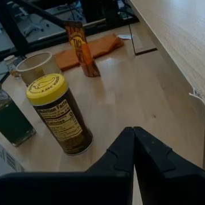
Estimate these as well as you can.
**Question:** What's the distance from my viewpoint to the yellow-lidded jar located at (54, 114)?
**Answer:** 22.4 cm

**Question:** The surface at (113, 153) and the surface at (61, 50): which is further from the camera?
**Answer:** the surface at (61, 50)

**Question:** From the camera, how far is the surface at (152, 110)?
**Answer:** 28.9 cm

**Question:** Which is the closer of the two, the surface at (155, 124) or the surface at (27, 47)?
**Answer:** the surface at (155, 124)

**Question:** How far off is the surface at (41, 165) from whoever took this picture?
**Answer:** 27.3 cm

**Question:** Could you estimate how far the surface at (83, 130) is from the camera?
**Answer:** 25.8 cm

